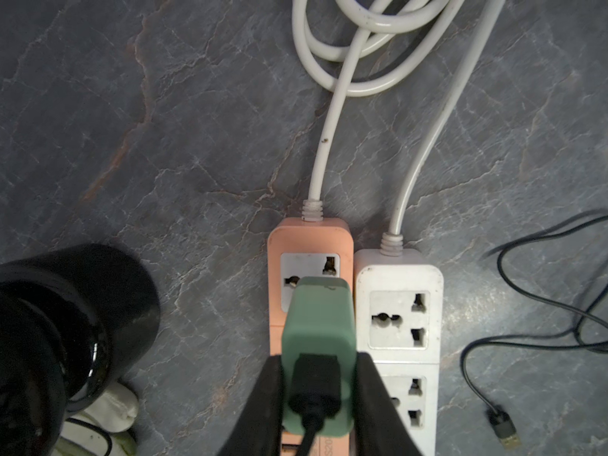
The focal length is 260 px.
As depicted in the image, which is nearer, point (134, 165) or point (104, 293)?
point (104, 293)

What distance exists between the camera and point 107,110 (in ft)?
0.57

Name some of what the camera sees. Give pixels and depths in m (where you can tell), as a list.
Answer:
- orange power strip [308,240]: 0.143 m
- green adapter [319,315]

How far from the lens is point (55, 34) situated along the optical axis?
0.559 ft

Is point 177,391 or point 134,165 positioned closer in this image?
point 134,165

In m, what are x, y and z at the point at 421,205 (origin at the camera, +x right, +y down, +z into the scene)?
(0.076, -0.014, 0.163)

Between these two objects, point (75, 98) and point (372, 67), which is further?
point (75, 98)

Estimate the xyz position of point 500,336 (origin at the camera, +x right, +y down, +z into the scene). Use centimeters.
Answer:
(13.5, 6.9, 17.1)

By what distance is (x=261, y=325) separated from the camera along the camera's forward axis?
18.7cm

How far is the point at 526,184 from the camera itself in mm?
155

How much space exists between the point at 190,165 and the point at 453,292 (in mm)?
194

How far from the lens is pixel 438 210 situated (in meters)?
0.16

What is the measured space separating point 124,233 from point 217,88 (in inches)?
4.59

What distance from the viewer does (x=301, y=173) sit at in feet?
0.55

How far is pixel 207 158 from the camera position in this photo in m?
0.17

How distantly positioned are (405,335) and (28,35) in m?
0.30

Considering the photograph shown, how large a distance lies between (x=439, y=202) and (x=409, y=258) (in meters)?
0.04

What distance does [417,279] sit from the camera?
14.0 centimetres
